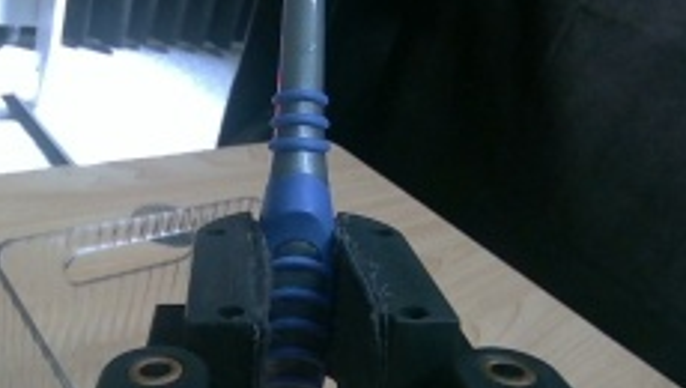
### From the camera's point of view, which is nearer: the point at <207, 350> or the point at <442, 99>?
The point at <207, 350>

### So how far away from us is the point at <10, 16> in this picture? No need to be exact.
1.6 m

### What distance separates the point at <657, 365> from the point at <442, 99>? No need to be exact.
0.7 m

